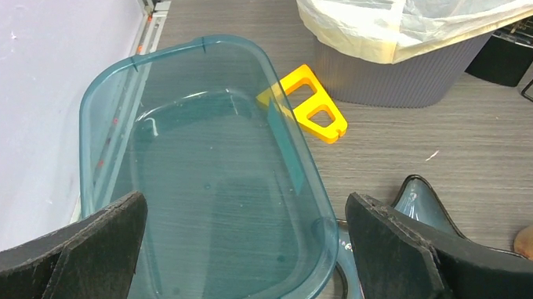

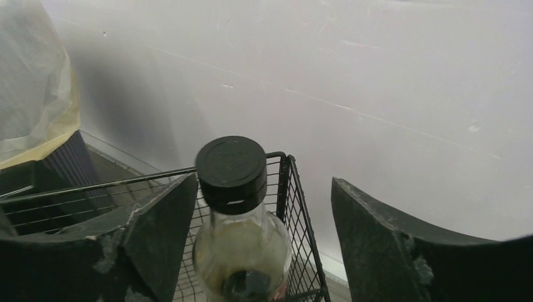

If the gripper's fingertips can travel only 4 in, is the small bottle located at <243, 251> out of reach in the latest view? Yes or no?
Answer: No
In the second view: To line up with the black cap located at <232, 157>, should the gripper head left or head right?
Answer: Left
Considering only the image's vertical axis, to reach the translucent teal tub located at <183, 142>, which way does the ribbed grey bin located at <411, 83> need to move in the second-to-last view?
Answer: Down
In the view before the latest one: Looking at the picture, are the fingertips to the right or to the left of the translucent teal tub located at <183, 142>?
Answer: Right
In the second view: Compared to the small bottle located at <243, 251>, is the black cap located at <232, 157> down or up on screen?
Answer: Up
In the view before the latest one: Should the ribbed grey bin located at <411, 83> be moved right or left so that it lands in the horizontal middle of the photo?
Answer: Left
